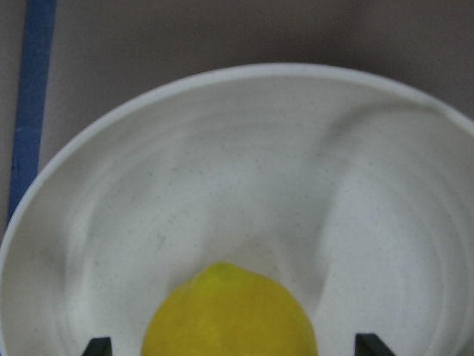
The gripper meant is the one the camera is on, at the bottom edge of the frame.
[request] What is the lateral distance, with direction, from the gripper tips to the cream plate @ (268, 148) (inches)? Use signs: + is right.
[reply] 0.5
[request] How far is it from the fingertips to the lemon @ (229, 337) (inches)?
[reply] 2.2
